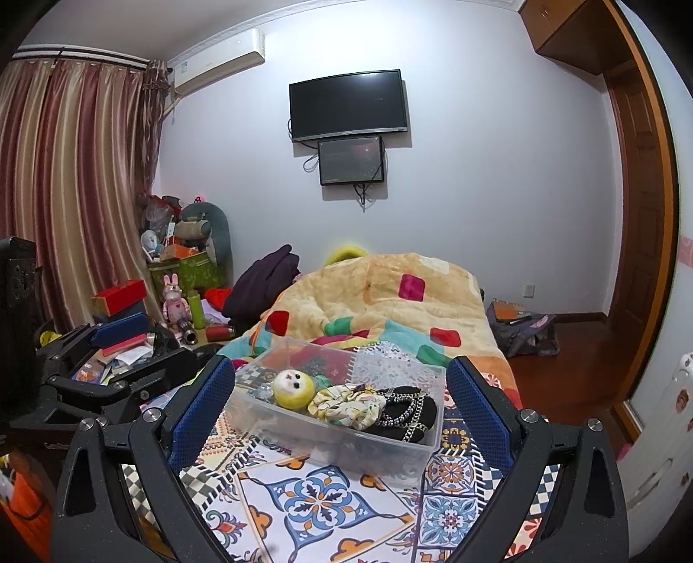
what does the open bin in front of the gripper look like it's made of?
clear plastic
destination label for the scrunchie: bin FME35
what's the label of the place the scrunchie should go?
bin FME35
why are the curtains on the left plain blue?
they aren't plain blue, they're striped in reddish-brown and beige tones.
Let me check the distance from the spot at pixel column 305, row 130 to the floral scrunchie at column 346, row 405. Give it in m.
1.65
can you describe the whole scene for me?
it's a bedroom with a bed covered by a colorful blanket, and two dark screens on the pale wall behind it. in front, an open bin of small items sits on a patterned cloth between the gripper's jaws. there's a cluttered pile of stuff by the curtains on the left and a wooden door on the right.
